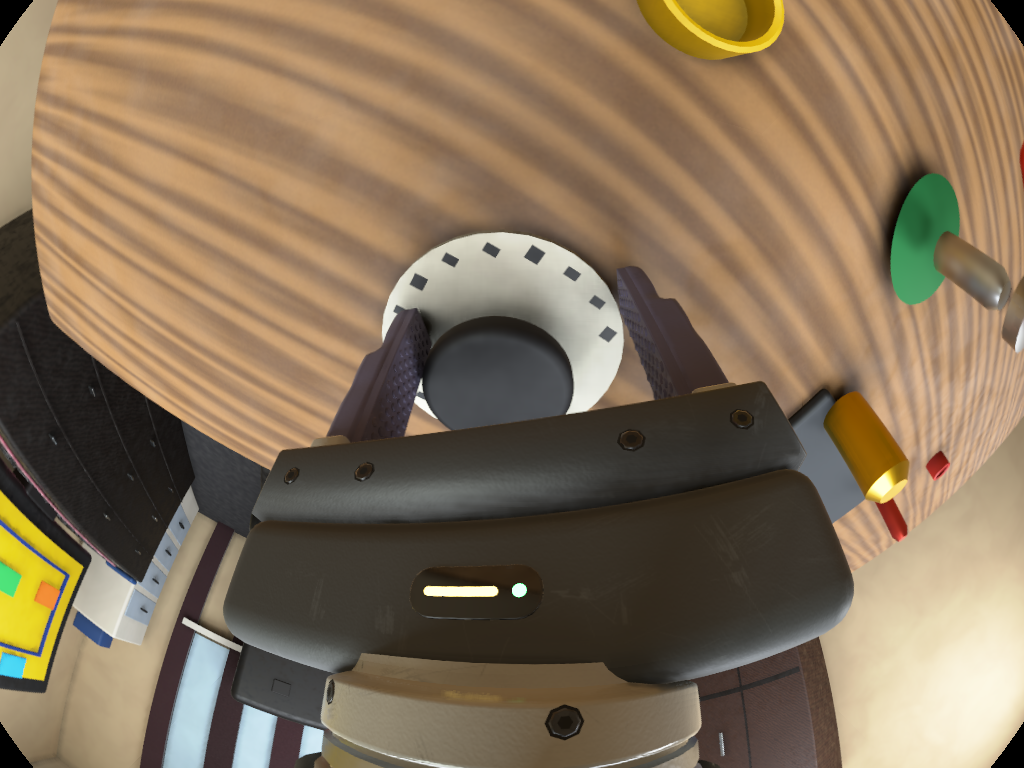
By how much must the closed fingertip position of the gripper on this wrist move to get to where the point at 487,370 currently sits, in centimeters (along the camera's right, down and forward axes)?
(-1.2, 2.7, -1.6)

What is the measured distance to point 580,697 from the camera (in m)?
0.029

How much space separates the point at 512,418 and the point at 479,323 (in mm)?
43

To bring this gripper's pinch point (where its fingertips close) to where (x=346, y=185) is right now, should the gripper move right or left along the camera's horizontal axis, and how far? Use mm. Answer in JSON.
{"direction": "left", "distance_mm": 68}

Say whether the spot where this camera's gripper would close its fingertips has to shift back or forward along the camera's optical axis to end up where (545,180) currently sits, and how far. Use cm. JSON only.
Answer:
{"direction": "back", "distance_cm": 2.7}

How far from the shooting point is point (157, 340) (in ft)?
0.556

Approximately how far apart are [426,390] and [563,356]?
5.4 cm

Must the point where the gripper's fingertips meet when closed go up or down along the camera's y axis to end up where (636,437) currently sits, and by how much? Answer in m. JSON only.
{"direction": "down", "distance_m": 0.041}

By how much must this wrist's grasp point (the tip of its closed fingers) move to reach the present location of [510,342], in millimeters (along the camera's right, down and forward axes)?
(-3, 18, -24)

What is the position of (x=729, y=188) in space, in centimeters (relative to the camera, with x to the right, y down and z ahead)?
(8.7, -7.8, 11.6)

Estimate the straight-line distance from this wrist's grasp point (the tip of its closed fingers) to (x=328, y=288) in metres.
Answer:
0.088

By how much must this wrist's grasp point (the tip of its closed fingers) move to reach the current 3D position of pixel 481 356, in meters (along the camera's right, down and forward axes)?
(-0.013, 0.022, -0.020)

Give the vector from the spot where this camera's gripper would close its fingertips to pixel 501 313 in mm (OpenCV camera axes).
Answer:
(-7, 2, 3)

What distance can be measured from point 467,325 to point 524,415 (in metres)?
0.043

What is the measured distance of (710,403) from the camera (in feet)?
0.198

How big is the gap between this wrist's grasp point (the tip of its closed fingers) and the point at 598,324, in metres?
0.035

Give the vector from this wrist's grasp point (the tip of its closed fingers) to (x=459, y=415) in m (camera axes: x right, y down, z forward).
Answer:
(-0.024, 0.044, -0.001)

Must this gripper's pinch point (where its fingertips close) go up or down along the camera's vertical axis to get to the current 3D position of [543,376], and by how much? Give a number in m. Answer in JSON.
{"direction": "down", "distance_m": 0.029}

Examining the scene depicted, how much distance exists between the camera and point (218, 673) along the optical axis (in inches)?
56.69

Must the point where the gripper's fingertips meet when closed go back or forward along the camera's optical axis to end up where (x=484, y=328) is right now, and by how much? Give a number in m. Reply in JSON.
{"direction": "back", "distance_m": 0.025}
